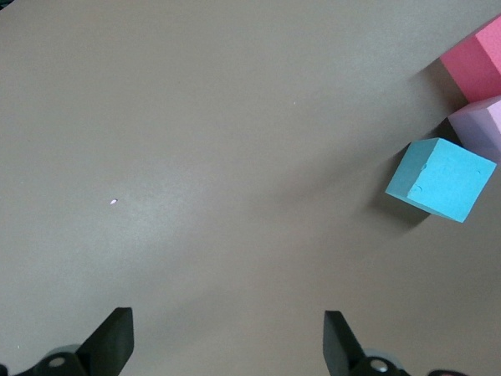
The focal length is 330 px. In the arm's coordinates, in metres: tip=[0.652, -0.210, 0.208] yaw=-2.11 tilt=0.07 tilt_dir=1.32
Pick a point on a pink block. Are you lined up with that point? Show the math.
Pink block: pixel (479, 63)
Where the gripper would land: (252, 238)
Error right in the image ≈ 0.215 m
Error up in the image ≈ 0.173 m
Image right, in the arm's axes = (cos(yaw), sin(yaw)) = (cos(-2.11), sin(-2.11)) = (-0.513, -0.858)
Image up, in the arm's axes = (-sin(yaw), cos(yaw)) = (0.858, -0.513)
Move = error right × image right + error up × image up = 0.215 × (-0.513, -0.858) + 0.173 × (0.858, -0.513) = (0.038, -0.273) m
New position = tip + move = (0.652, -0.210) + (0.038, -0.273) = (0.690, -0.483) m
Length of the move = √(0.038² + (-0.273)²) = 0.276 m
Lined up (within 0.02 m)? 0.276 ≥ 0.02, so no
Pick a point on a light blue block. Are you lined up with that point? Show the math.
Light blue block: pixel (441, 177)
Where the gripper would land: (252, 238)
Error right in the image ≈ 0.180 m
Error up in the image ≈ 0.069 m
Image right, in the arm's axes = (cos(yaw), sin(yaw)) = (cos(-2.11), sin(-2.11)) = (-0.513, -0.858)
Image up, in the arm's axes = (-sin(yaw), cos(yaw)) = (0.858, -0.513)
Move = error right × image right + error up × image up = 0.180 × (-0.513, -0.858) + 0.069 × (0.858, -0.513) = (-0.033, -0.190) m
New position = tip + move = (0.652, -0.210) + (-0.033, -0.190) = (0.619, -0.400) m
Length of the move = √((-0.033)² + (-0.190)²) = 0.193 m
Lined up (within 0.02 m)? 0.193 ≥ 0.02, so no
